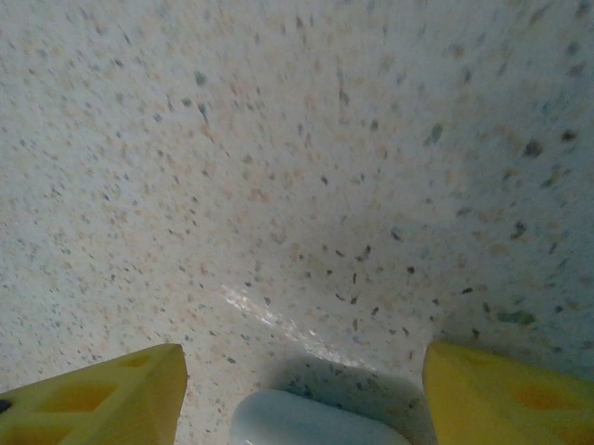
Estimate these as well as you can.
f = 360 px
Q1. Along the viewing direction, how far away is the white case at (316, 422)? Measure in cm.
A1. 10 cm or so.

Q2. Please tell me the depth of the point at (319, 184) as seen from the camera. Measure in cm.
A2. Estimated at 10 cm.

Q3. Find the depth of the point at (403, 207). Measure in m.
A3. I'd estimate 0.09 m.

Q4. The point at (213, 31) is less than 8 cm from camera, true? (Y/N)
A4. N.

